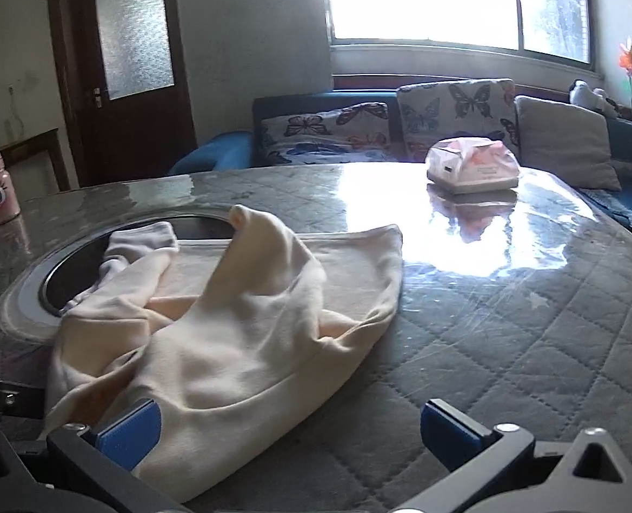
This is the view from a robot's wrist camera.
Can you tell me whether the surface at [206, 218] or the surface at [569, 27] is closer to the camera? Return JSON.
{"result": "surface at [206, 218]"}
Can you tell me whether the surface at [529, 161] or the surface at [339, 40] is closer to the camera? Return JSON.
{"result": "surface at [529, 161]"}
Can you tell me whether the surface at [242, 100] or the surface at [74, 468] is closer to the camera? Return JSON.
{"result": "surface at [74, 468]"}
